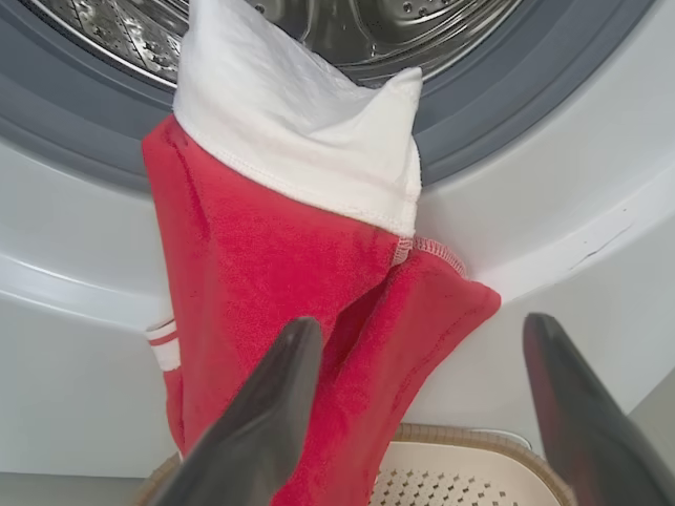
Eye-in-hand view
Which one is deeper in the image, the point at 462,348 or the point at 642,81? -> the point at 462,348
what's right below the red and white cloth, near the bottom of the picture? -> a beige basket with small holes
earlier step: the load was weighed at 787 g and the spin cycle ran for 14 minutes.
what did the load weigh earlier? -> the load weighed 787 g.
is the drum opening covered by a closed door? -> no, the opening is uncovered.
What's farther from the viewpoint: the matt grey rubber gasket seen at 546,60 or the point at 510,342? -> the point at 510,342
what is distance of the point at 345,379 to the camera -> around 24.2 centimetres
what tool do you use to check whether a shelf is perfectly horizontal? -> a spirit level
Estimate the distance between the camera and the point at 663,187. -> around 22.8 centimetres
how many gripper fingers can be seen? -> two
